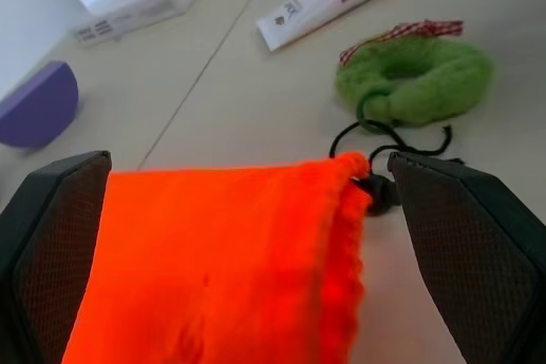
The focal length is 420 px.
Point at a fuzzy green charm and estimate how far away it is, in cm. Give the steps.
Pixel: (406, 65)
Edge pixels: (339, 65), (484, 94)
Span in pixels = sqrt((484 - 339)^2 + (94 - 65)^2) = 148 px
True span: about 7.0 cm
Depth = focal length * true span / span in pixels = 420 * 7.0 / 148 = 19.9 cm
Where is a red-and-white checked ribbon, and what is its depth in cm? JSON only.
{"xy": [429, 29], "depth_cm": 21.1}
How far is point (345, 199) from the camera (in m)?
0.150
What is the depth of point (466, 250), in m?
0.072
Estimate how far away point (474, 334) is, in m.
0.069
